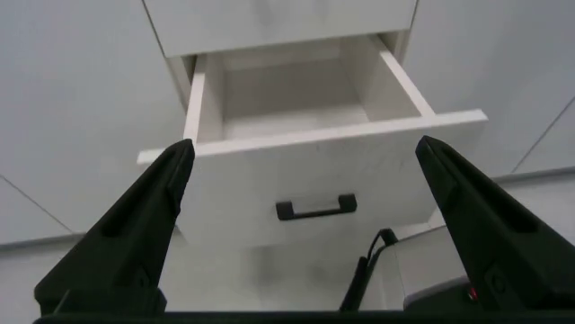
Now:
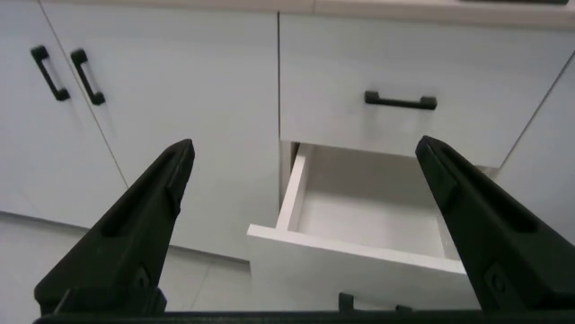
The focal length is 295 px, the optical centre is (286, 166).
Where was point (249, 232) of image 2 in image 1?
[139, 159]
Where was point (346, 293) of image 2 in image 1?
[284, 202]
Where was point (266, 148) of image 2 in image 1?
[153, 75]
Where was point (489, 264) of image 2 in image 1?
on the gripper
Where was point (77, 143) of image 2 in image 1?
out of view
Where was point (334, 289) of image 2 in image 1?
[268, 200]
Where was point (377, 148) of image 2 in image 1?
[279, 37]
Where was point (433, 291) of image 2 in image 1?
[369, 163]
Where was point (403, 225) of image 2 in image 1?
[334, 126]
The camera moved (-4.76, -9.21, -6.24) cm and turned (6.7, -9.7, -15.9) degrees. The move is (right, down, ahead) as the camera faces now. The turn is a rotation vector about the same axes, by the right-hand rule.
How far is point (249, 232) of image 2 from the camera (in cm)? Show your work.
In image 1: (139, 159)
Lens distortion: small
Without the rotation = (139, 159) rotated by (-6.7, 9.7, 15.9) degrees = (199, 162)
Parallax in y = 162 − 232 = -70 px
Pixels from centre = 162 − 166 = -4 px
Depth = (focal length × move down − pixels from centre × move ahead) ÷ parallax = (295 × (-9.21) − (-4) × (-6.24)) ÷ (-70) = (-2716.95 − 24.96) ÷ (-70) = -2741.91 ÷ (-70) = 39.2 cm
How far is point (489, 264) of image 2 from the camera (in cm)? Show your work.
In image 1: it moves with the camera, so can't triangulate
Depth by eye ≈ 8.6 cm
